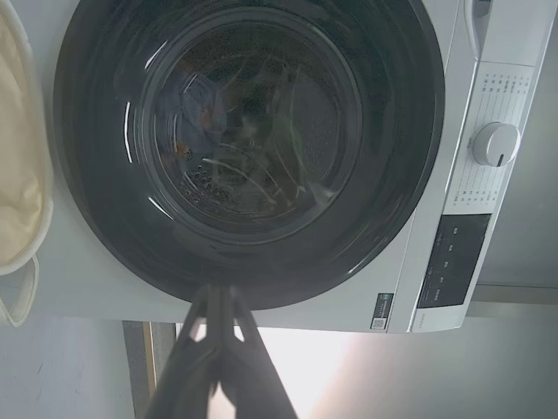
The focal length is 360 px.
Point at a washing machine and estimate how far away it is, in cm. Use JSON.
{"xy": [286, 134], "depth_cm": 49.3}
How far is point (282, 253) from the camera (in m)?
0.513
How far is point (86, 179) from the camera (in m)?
0.483
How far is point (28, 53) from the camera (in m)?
0.444
